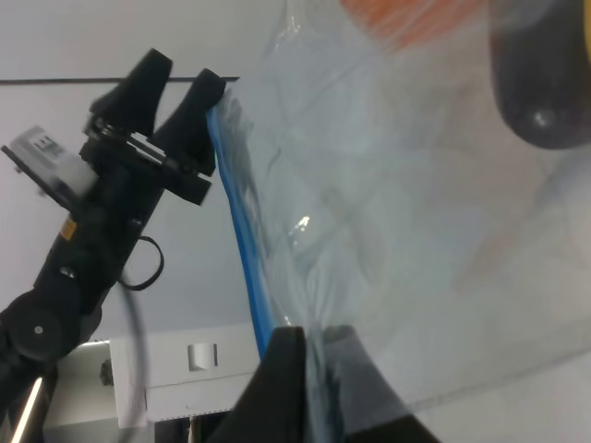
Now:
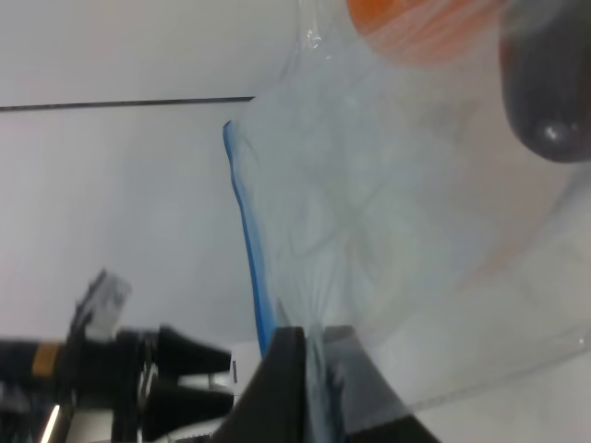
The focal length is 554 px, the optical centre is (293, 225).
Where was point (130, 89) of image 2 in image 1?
[113, 65]
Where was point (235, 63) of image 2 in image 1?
[220, 42]
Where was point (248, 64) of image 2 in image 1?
[234, 43]
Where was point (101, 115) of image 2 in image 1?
[82, 92]
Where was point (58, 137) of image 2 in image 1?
[38, 113]
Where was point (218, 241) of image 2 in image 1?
[200, 223]
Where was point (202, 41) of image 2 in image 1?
[188, 19]
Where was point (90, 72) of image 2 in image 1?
[71, 47]
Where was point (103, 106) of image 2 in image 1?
[85, 83]
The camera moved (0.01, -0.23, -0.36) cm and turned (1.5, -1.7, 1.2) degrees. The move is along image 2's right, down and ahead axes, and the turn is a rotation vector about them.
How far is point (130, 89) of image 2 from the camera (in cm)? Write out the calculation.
Same point in image 1: (113, 65)
Lens distortion: small
Corrected for the turn = (113, 65) rotated by (-1.5, 1.7, -1.2) degrees = (129, 86)
Parallax in y = 86 − 89 = -3 px, too small to triangulate
Depth ≈ 81.3 cm
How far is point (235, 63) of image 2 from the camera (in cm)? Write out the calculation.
Same point in image 1: (220, 42)
Lens distortion: small
Corrected for the turn = (220, 42) rotated by (-1.5, 1.7, -1.2) degrees = (234, 60)
Parallax in y = 60 − 63 = -3 px, too small to triangulate
Depth ≈ 80.0 cm
